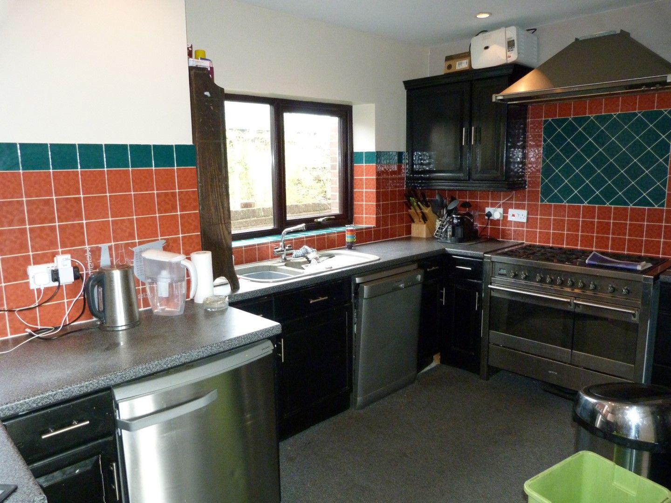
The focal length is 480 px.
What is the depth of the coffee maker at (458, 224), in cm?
385.5
